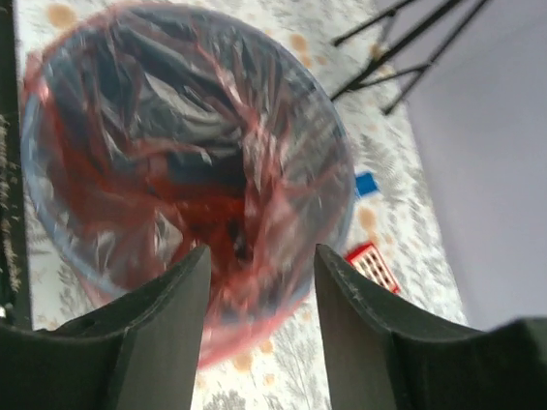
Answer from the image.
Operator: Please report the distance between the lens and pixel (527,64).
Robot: Around 62.2 centimeters.
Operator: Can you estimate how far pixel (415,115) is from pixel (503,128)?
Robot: Looks like 18.7 centimeters.
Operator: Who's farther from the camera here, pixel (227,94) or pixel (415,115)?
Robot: The more distant is pixel (415,115).
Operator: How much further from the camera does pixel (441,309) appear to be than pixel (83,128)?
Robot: by 44.0 centimeters
